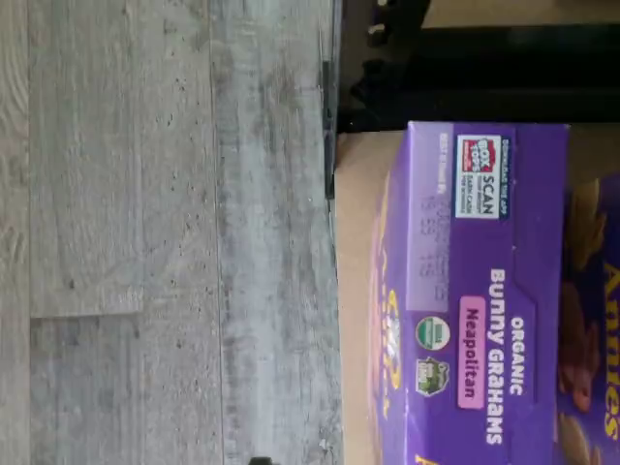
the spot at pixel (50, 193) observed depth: 45.1 centimeters
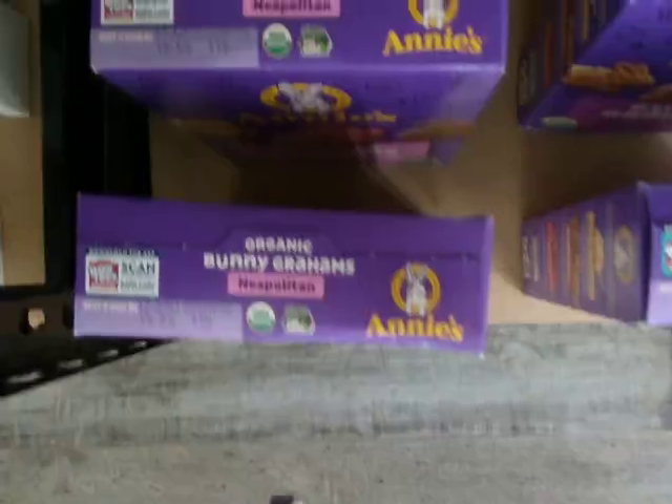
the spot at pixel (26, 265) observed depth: 42.2 centimeters
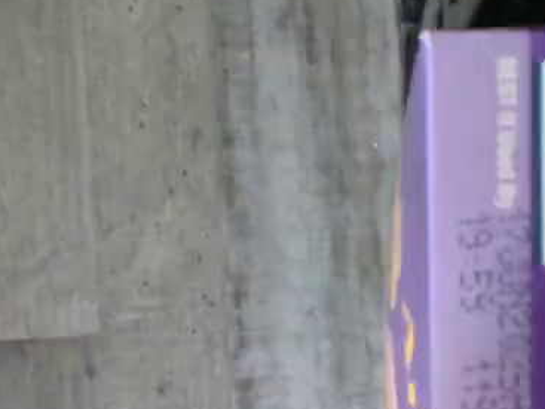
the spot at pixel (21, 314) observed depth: 41.3 centimeters
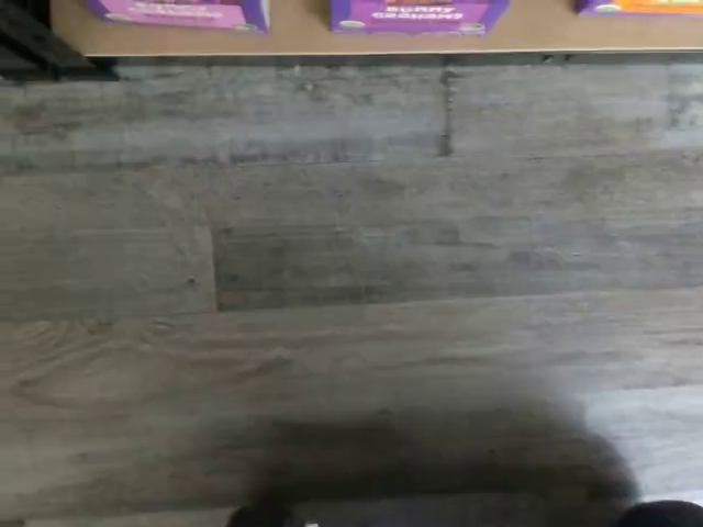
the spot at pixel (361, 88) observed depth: 65.5 centimeters
